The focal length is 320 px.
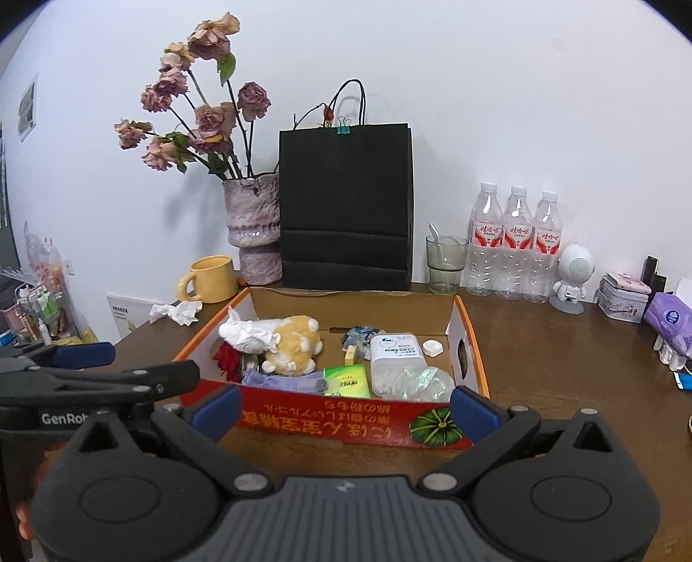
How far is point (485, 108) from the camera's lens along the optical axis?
50.5 cm

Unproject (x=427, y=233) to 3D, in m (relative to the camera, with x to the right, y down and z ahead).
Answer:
(0.169, -0.167, 0.663)

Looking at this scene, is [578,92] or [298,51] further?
[298,51]

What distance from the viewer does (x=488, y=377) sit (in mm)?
403

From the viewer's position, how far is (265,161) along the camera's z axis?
691 millimetres

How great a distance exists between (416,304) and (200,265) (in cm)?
48.0

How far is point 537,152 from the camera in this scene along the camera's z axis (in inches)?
20.01

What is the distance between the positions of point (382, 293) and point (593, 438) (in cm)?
41.8

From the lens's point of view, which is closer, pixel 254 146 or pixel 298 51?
pixel 298 51

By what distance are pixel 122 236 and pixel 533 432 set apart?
4.222 feet

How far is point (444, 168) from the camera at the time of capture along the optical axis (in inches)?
23.29

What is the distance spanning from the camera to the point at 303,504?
0.05 meters

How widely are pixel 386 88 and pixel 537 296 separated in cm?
53.7

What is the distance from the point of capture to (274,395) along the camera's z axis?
0.962 feet

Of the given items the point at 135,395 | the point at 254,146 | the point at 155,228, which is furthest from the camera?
the point at 155,228

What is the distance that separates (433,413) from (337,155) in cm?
47.4

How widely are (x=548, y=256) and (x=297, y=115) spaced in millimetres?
615

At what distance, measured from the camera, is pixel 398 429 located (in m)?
0.29

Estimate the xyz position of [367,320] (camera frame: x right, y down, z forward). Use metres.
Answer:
(0.030, 0.014, 0.502)

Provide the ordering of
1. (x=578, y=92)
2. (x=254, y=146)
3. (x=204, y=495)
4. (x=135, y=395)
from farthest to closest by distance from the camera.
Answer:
(x=254, y=146)
(x=578, y=92)
(x=135, y=395)
(x=204, y=495)

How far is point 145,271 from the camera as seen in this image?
0.98 metres

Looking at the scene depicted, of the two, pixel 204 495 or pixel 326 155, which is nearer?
pixel 204 495

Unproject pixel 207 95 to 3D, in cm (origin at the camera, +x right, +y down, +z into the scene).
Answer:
(-36.8, -56.4, 64.1)
